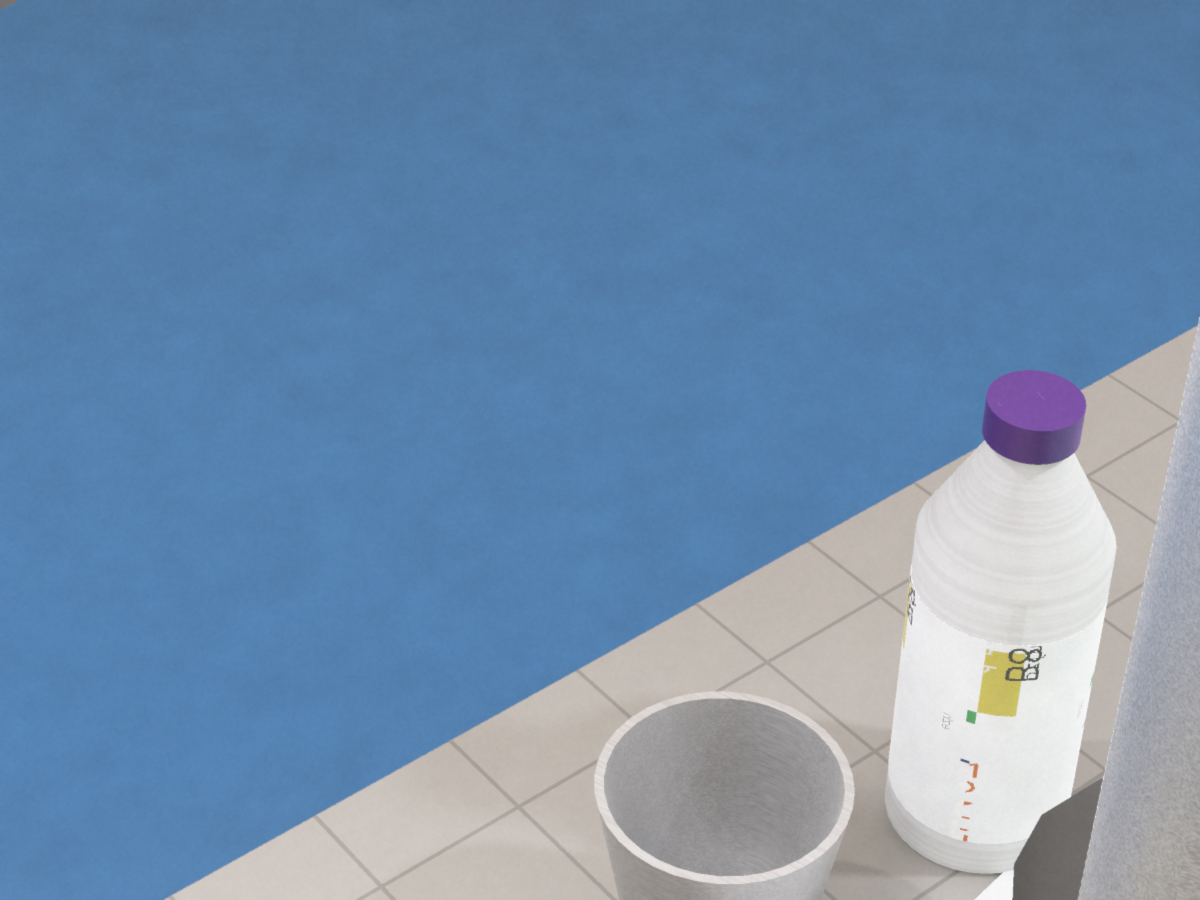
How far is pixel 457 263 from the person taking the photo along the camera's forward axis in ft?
7.172

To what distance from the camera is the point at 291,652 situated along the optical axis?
5.894 feet

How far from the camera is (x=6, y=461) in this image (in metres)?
1.967

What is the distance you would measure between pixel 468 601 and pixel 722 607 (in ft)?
3.042

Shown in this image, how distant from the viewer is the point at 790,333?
2.107 meters

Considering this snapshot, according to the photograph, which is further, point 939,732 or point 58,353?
point 58,353

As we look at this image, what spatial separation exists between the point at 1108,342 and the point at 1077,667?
1.368 meters

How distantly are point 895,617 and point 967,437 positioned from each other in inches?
43.04

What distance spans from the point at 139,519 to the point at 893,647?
1108 mm

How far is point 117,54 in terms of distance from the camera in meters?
2.470

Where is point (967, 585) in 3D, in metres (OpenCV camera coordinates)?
(0.113, 0.042, 0.748)

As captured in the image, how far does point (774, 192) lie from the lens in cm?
227.8

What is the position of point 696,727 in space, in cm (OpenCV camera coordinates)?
(3.1, 9.0, 78.7)

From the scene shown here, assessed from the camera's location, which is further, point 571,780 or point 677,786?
point 571,780

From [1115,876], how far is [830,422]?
4.943 ft

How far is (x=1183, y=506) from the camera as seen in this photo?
17.83 inches

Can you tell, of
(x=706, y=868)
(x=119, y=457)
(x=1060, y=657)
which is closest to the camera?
(x=1060, y=657)

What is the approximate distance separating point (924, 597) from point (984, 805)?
0.269 feet

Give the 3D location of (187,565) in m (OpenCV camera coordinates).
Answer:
(-0.318, 0.089, 1.870)

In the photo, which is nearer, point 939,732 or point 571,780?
point 939,732

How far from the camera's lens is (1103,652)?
90.8 centimetres

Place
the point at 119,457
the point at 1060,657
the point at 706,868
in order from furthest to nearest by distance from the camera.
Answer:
the point at 119,457 > the point at 706,868 > the point at 1060,657

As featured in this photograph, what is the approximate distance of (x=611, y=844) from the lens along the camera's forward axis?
0.745 meters
